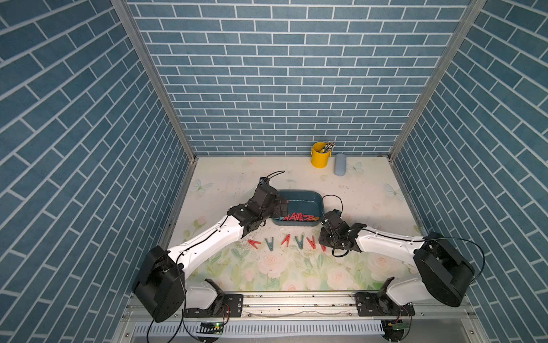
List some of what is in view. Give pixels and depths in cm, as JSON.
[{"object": "pens in yellow cup", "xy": [328, 147], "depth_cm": 104.9}, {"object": "yellow pen cup", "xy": [320, 159], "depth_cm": 114.8}, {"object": "grey blue cylinder case", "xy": [340, 165], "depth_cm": 116.4}]
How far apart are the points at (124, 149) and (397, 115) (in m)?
1.195
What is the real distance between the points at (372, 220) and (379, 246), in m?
0.445
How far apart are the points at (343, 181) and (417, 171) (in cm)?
36.2
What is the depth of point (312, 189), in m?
1.091
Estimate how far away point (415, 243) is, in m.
0.495
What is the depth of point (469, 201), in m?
0.754
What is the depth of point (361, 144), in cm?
121.5
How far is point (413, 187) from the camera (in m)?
1.089
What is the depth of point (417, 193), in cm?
106.1
